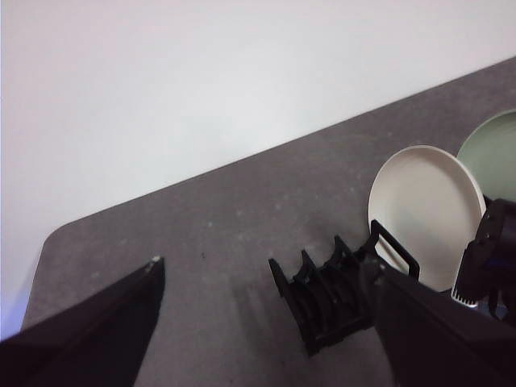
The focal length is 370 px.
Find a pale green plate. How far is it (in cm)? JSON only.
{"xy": [496, 149], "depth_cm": 54.2}
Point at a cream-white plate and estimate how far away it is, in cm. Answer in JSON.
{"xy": [423, 210], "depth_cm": 51.4}
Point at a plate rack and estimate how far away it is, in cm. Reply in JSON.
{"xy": [326, 294], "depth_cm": 53.2}
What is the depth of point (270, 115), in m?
0.870
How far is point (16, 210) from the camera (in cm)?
83.4
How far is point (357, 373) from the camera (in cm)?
46.4
